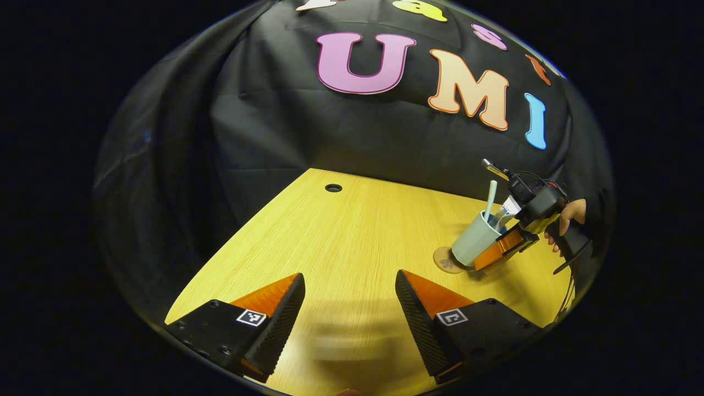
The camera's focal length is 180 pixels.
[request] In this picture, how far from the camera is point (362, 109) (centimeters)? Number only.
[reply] 48.1
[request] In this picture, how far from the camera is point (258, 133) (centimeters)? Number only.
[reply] 51.7
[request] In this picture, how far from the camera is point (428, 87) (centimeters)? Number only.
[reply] 39.9
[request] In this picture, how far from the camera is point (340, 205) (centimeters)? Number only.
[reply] 45.8
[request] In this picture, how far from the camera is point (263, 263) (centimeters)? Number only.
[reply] 25.4
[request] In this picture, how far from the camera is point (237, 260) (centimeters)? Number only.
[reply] 24.2
